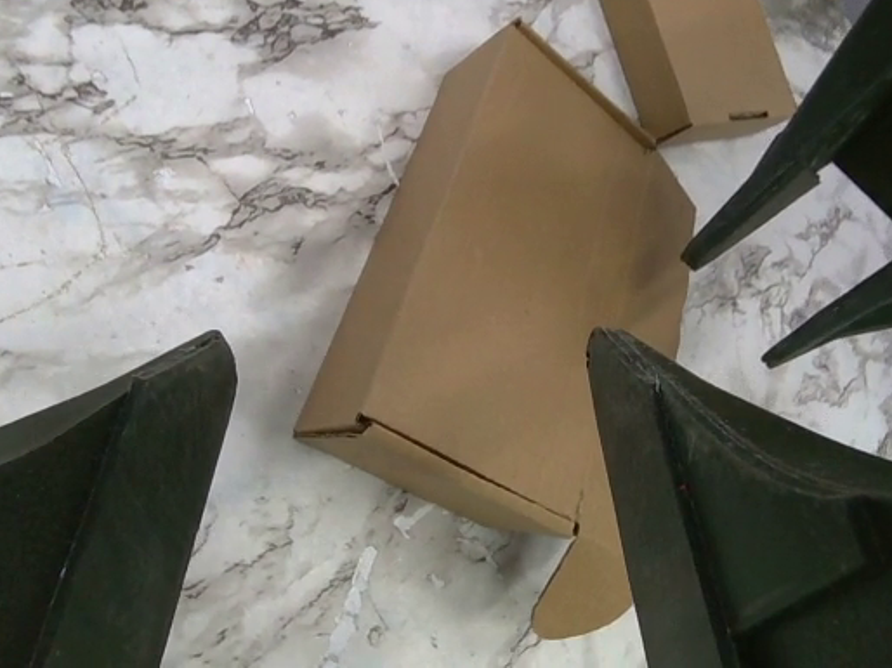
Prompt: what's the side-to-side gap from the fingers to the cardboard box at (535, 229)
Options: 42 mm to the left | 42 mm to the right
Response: 42 mm to the right

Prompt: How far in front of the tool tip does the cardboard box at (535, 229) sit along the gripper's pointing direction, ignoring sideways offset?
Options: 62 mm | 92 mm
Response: 92 mm

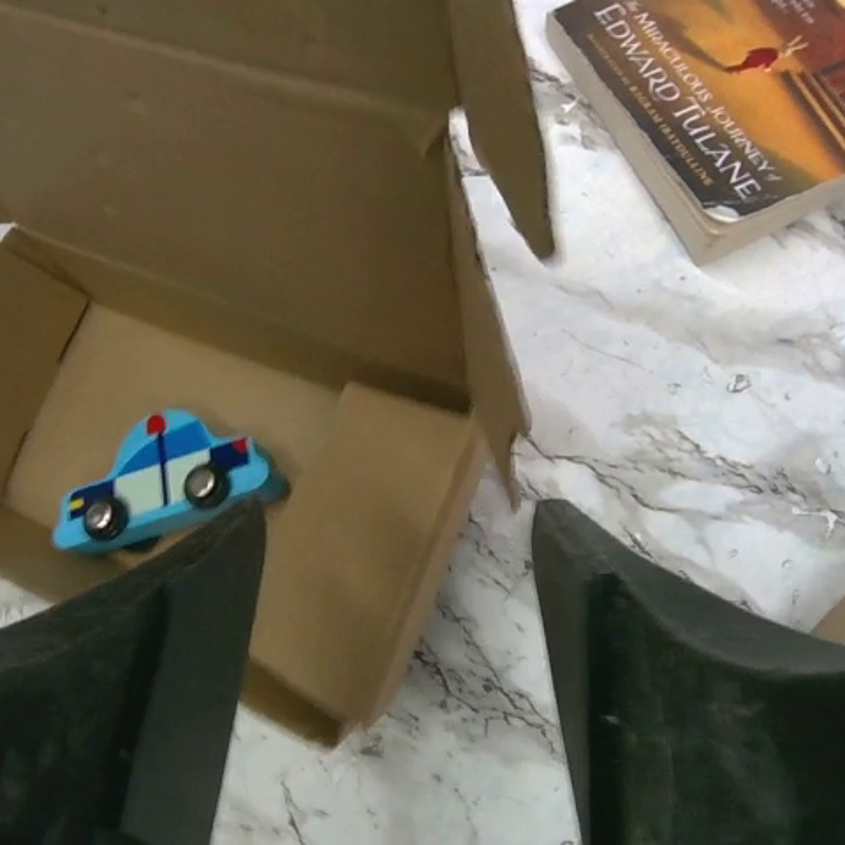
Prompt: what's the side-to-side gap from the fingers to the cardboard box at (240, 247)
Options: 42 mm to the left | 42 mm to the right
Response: 42 mm to the left

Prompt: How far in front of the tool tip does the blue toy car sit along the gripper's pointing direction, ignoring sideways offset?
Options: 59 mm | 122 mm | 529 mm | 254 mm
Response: 59 mm

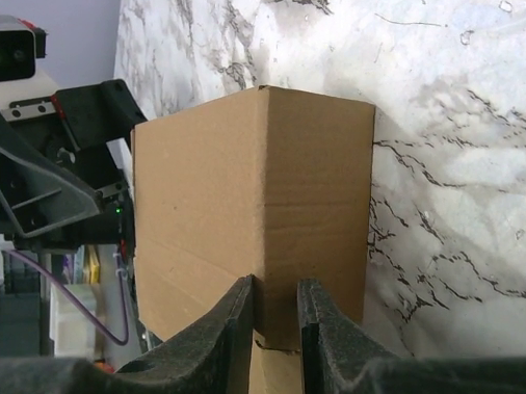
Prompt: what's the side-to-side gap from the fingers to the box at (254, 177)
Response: 7 mm to the left

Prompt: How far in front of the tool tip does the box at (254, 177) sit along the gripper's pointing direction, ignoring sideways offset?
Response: 25 mm

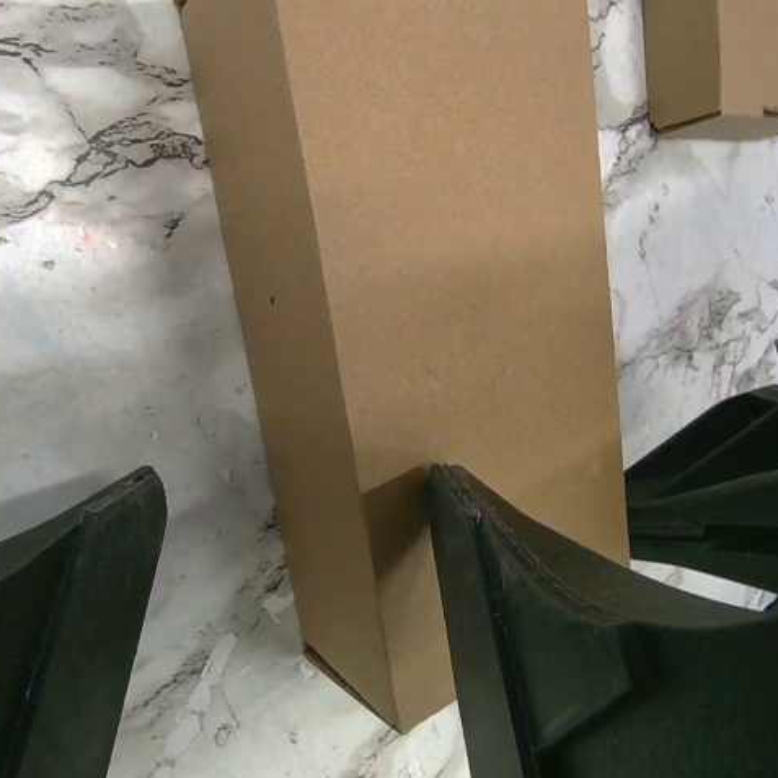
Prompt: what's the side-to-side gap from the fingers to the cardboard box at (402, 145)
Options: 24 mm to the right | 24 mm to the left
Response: 24 mm to the right

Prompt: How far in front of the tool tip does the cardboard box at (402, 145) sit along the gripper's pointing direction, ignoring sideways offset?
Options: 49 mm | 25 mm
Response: 49 mm

